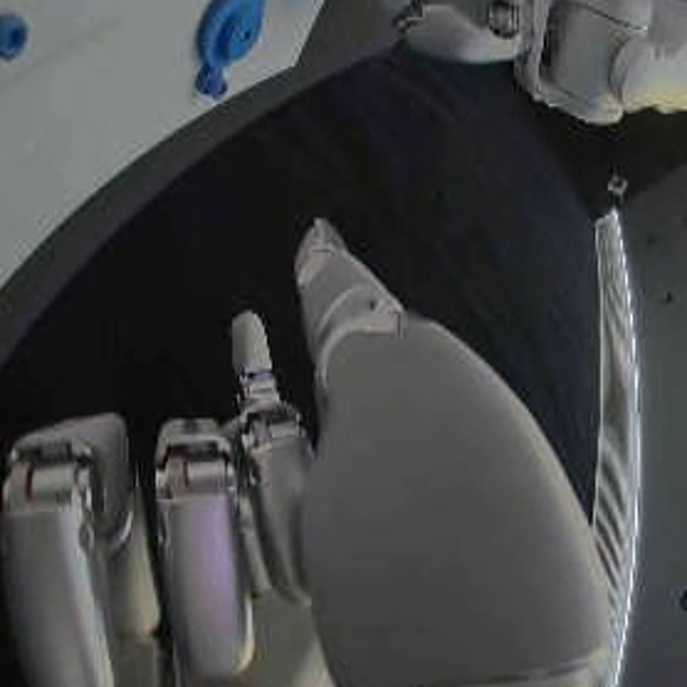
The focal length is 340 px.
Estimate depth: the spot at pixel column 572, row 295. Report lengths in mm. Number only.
1590
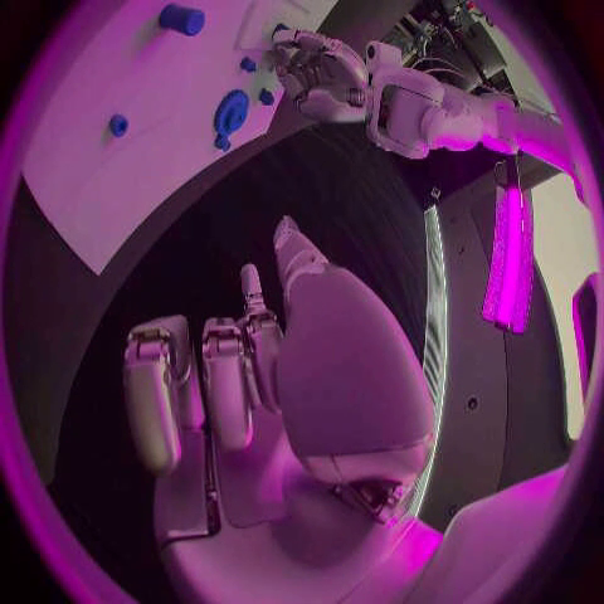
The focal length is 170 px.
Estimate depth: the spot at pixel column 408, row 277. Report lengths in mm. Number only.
1349
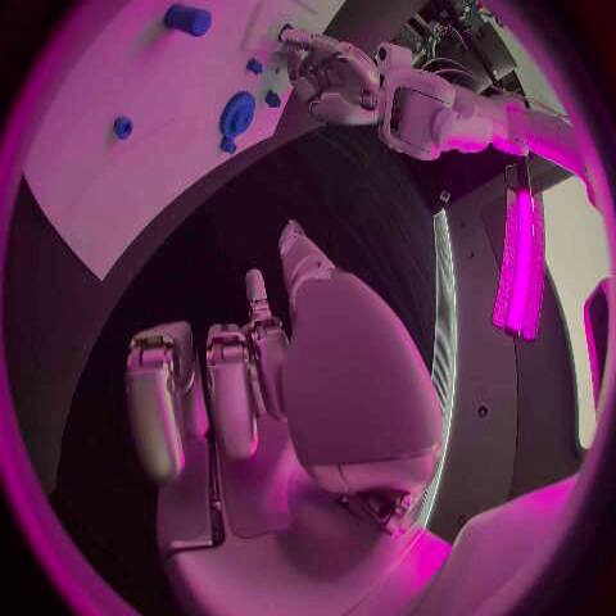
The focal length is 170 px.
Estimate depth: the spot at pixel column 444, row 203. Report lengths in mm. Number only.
2127
